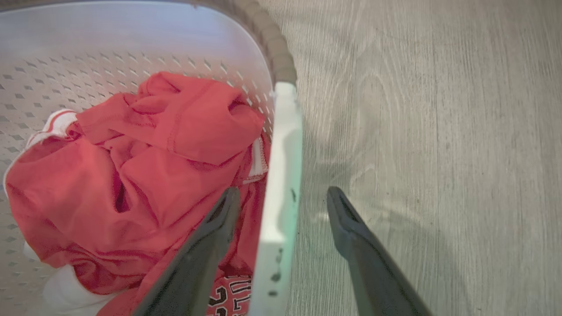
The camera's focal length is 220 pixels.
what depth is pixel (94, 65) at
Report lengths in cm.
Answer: 16.7 centimeters
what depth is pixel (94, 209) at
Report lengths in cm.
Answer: 18.3 centimeters
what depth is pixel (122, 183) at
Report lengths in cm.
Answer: 18.4 centimeters
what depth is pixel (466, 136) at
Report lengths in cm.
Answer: 22.6 centimeters
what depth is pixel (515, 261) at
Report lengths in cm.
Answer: 19.5 centimeters
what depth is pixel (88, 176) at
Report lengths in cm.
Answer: 18.9 centimeters
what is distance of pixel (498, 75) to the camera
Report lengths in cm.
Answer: 23.3 centimeters
